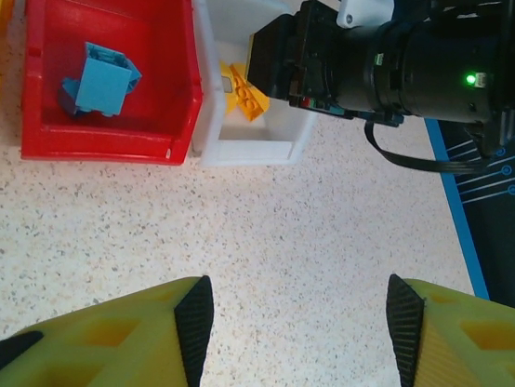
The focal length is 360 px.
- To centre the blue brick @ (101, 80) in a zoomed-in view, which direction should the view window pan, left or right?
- Left.
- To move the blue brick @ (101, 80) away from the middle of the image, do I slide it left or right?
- Left.
